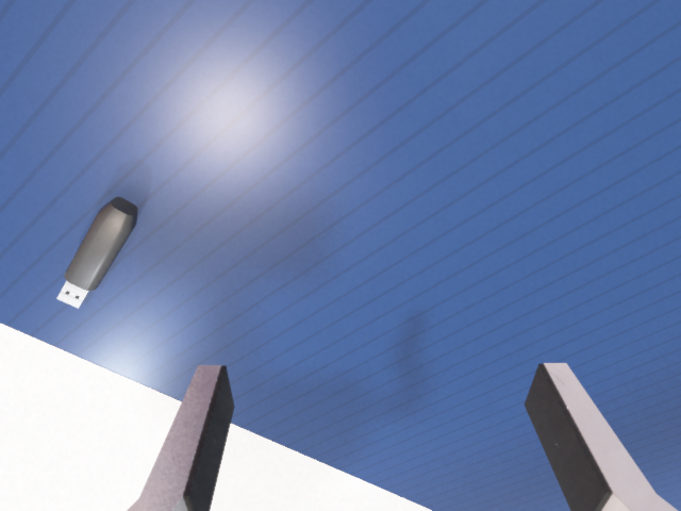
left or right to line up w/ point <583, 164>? right
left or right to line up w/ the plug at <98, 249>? left
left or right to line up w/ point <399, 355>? right
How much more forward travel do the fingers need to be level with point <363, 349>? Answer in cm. 7.3 centimetres
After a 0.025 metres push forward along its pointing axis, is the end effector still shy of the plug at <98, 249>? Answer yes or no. yes
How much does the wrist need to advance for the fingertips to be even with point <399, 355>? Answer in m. 0.074 metres
